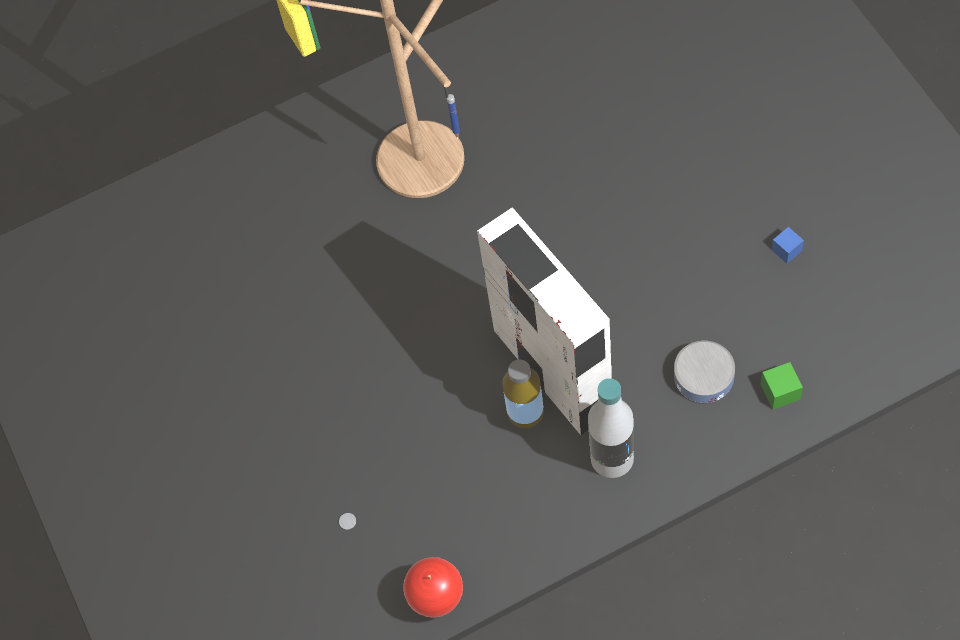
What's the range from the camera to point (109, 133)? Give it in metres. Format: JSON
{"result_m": 3.60}
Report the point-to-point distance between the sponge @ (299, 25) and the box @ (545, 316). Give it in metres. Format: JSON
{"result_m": 0.52}
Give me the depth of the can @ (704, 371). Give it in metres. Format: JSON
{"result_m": 2.43}
